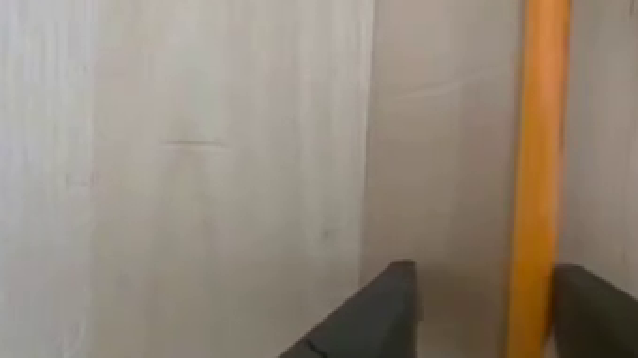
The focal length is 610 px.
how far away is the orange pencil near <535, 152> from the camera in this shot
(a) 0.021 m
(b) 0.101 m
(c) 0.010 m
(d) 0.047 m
b
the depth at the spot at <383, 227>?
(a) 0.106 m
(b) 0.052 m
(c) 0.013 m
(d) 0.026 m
a
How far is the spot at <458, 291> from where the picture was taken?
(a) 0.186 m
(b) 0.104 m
b
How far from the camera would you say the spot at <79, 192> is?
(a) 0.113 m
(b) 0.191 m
a
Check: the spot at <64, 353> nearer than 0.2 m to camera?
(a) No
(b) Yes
b
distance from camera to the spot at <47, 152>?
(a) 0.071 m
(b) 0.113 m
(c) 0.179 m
b
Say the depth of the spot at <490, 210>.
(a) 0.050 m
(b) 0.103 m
b
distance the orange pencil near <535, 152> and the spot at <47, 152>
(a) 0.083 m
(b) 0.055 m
a
